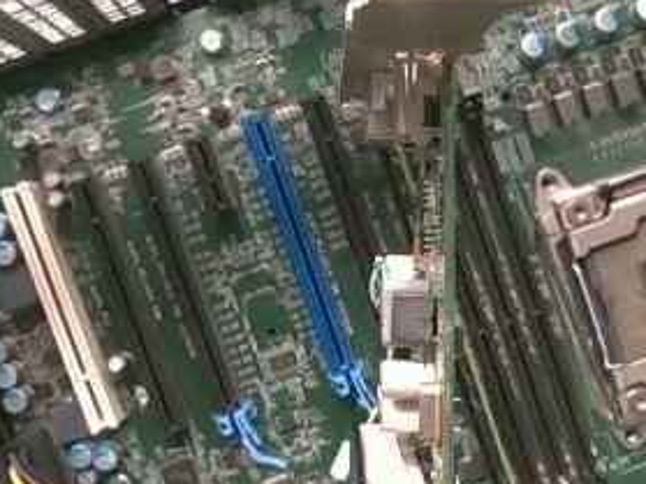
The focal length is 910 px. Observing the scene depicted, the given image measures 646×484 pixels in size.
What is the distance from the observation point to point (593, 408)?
1.029 ft

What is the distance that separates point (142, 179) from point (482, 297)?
0.396 ft

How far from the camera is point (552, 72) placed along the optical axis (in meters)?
0.311

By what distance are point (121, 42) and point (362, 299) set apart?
11.8cm

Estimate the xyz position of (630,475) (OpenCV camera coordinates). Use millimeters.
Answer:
(109, 83, 315)

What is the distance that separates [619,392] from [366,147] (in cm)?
12.1

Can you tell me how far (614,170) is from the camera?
0.312m

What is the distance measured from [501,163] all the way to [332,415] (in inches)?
4.10

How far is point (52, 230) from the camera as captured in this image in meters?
0.303

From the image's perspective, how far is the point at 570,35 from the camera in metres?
0.305

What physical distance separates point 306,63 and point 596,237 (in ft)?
0.375

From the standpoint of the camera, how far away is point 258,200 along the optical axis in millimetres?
311

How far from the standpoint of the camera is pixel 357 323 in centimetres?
31.1

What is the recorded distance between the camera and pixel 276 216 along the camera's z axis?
12.14 inches

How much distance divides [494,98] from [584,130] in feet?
0.108

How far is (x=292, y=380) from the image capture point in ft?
1.026

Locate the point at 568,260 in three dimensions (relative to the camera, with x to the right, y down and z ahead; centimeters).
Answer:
(8.4, 0.6, 30.9)

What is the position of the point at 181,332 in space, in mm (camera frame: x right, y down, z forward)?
(-48, 31, 311)
